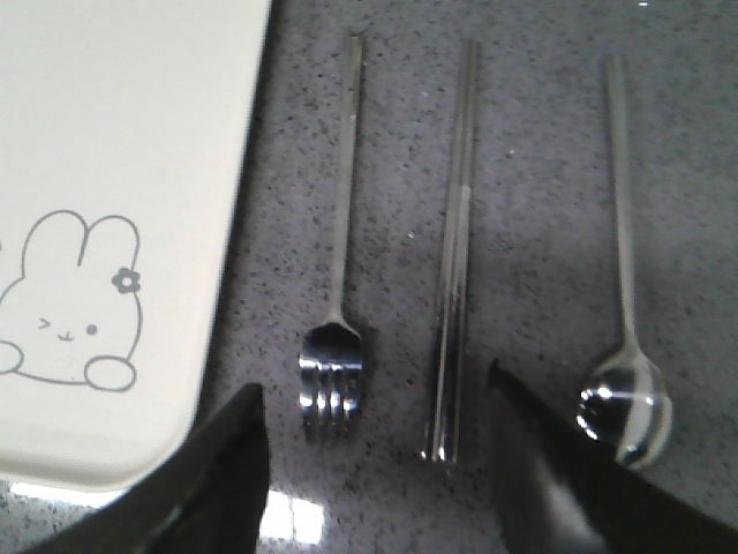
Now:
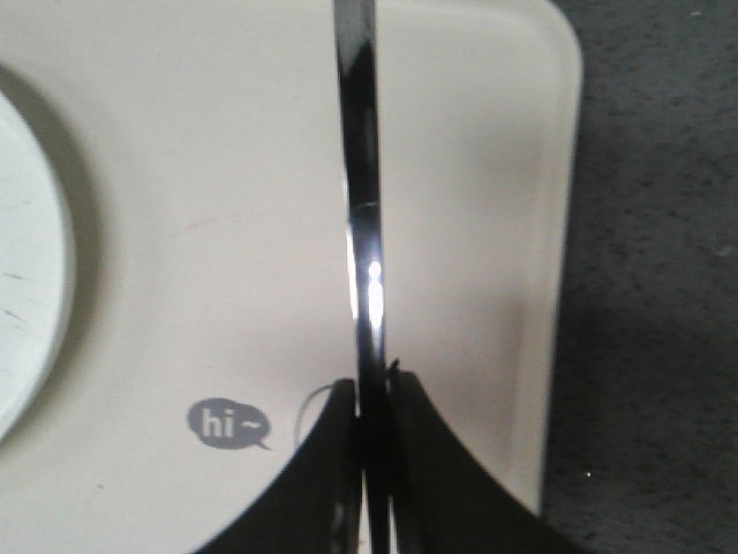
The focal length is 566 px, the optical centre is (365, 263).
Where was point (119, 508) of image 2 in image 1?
out of view
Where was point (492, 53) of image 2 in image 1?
out of view
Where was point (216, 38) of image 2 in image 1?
out of view
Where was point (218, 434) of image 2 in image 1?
out of view
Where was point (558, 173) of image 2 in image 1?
[259, 37]
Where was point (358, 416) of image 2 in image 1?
on the gripper
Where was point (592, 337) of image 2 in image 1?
[289, 168]
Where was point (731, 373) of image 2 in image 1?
[395, 192]
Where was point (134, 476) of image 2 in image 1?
out of view
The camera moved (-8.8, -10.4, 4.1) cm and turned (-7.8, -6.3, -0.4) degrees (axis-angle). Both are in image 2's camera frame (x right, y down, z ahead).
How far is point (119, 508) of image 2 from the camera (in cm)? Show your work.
In image 1: out of view, so can't triangulate
Estimated depth ≈ 21.4 cm
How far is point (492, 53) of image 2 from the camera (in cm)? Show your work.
In image 1: out of view, so can't triangulate
Estimated depth ≈ 21.7 cm
